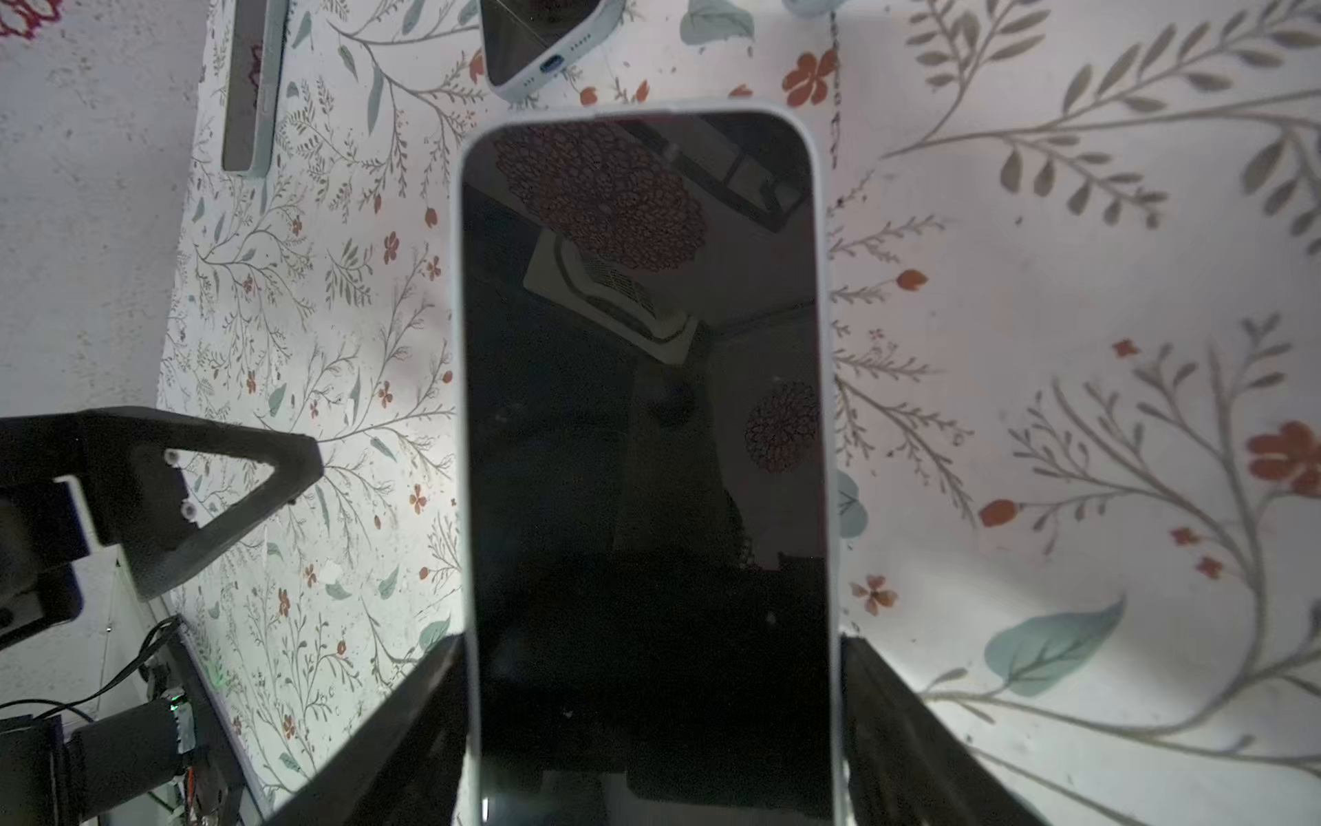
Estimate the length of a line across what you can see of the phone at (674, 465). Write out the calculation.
Real span ≈ 7.1 cm
Opposite edges: (457, 473), (831, 460)
Apparent span = √((831 - 457)² + (473 - 460)²) = 374 px
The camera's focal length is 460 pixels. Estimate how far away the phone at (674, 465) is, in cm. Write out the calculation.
Depth = focal length · real span / apparent span = 460 · 7.1 / 374 = 8.7 cm
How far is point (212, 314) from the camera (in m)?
0.416
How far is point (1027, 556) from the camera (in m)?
0.114
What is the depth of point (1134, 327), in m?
0.106
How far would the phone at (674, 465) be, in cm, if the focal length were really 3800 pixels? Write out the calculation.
Depth = focal length · real span / apparent span = 3800 · 7.1 / 374 = 72.1 cm
